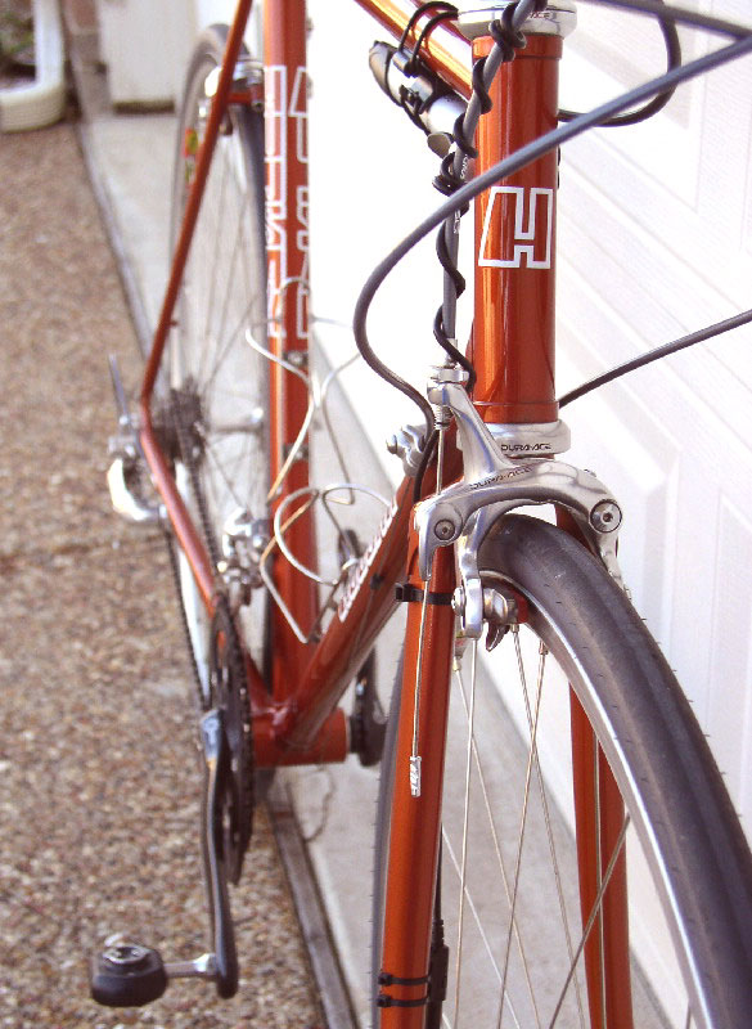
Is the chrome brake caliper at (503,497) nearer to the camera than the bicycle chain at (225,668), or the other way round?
the chrome brake caliper
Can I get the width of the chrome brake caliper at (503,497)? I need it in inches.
about 3.1 inches
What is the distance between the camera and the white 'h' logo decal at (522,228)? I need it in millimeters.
about 844 millimeters
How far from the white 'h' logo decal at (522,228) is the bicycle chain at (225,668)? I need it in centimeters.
about 56.0 centimeters
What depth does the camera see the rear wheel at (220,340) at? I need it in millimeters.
about 1644 millimeters
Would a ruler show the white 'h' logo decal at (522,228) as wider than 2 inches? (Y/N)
N
